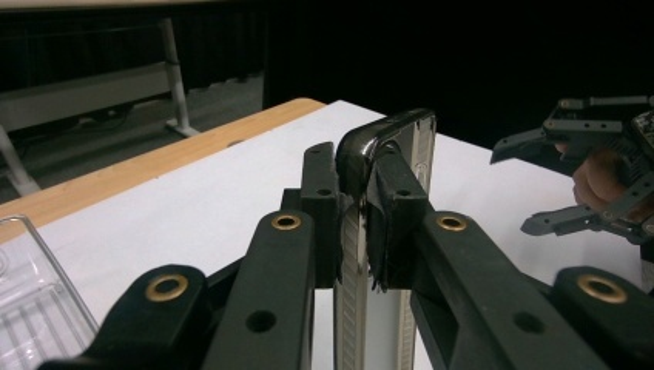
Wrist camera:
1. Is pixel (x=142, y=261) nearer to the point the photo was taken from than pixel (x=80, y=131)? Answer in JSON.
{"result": true}
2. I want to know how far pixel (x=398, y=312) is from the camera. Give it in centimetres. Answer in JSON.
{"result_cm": 11.0}
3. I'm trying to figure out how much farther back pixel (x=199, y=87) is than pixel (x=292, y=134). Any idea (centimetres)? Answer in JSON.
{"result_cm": 178.8}
